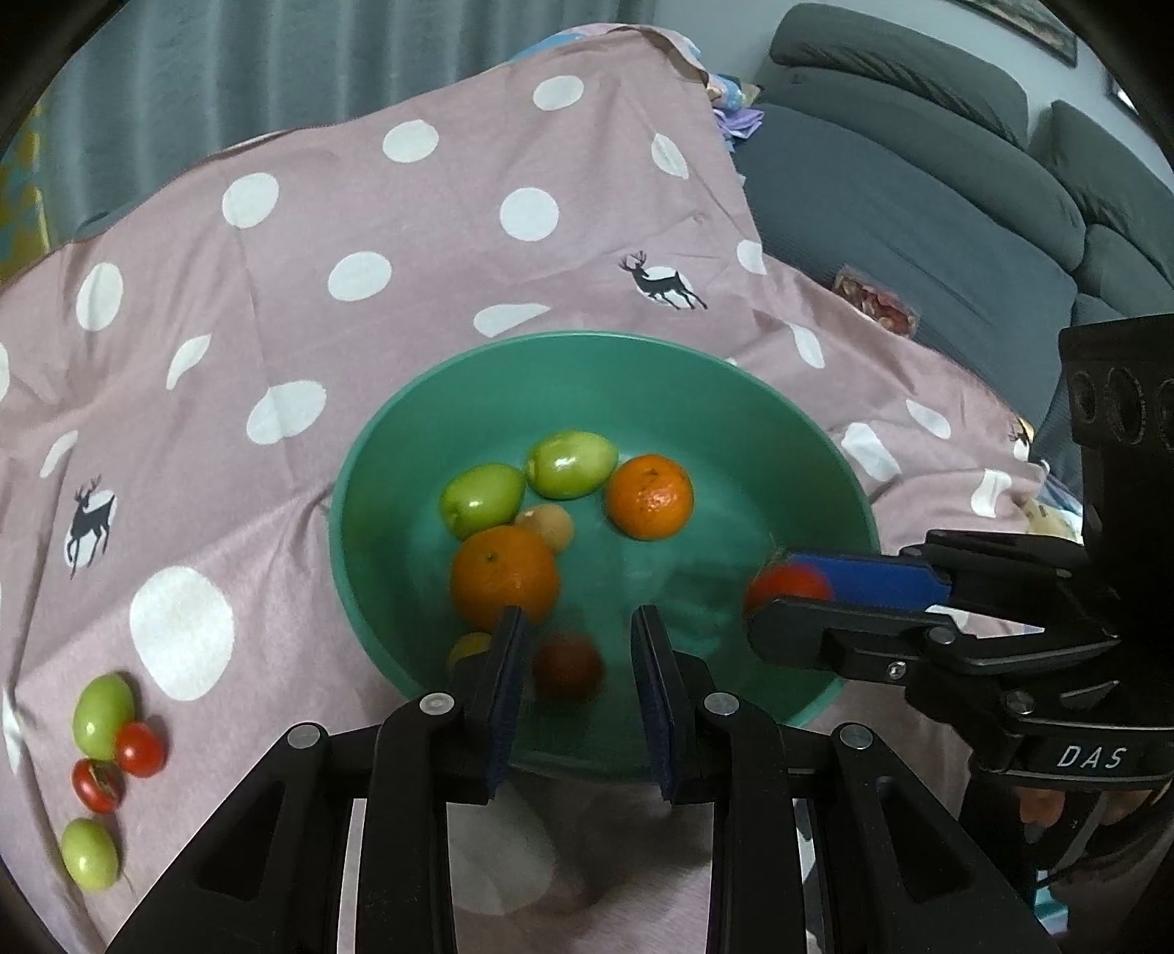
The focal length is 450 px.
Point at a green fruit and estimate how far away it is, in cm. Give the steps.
Pixel: (569, 465)
Endpoints: (571, 431), (571, 498)
Size in the image = 498 - 431 = 67 px
True size ~ 3.5 cm
Distance = focal length * true size / size in the image = 450 * 3.5 / 67 = 23.5 cm
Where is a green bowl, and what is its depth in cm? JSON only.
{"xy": [772, 481], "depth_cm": 21.5}
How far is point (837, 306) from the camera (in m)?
0.476
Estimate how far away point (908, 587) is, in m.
0.109
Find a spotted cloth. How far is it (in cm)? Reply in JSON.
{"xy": [323, 269], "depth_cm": 36.9}
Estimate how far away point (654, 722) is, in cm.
8.3
